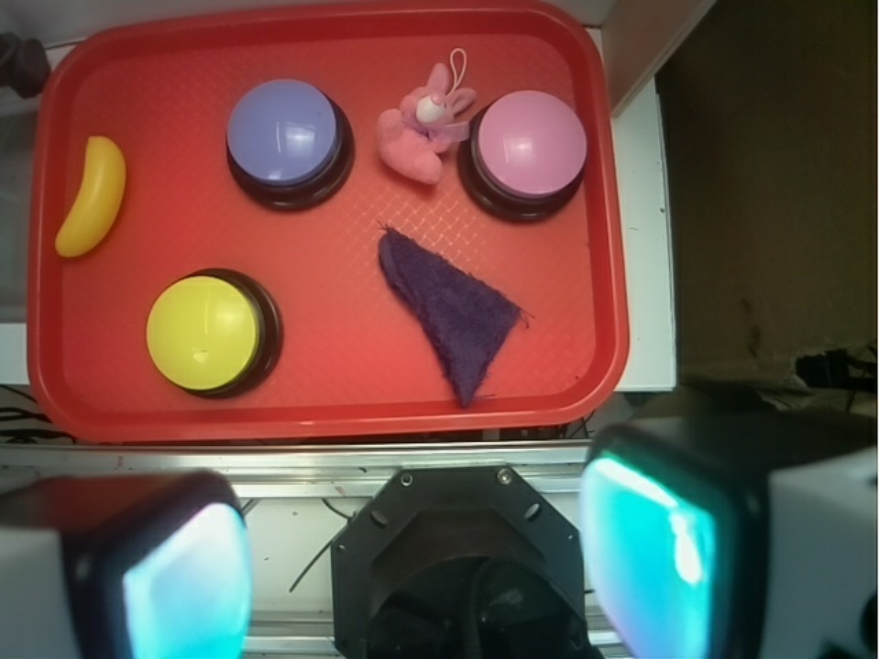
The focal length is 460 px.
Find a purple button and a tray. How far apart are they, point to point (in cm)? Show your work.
Purple button: pixel (282, 140), depth ≈ 28.0 cm
Tray: pixel (157, 88), depth ≈ 31.4 cm
Gap in the image plane ≈ 12.0 cm
Depth gap = 31.4 − 28.0 = 3.4 cm
Total distance = √(gap in the image plane² + depth gap²) = √(12.0² + 3.4²) = 12.5 cm
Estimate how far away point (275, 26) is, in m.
0.31
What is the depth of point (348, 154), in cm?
30.4
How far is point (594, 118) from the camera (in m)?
0.31
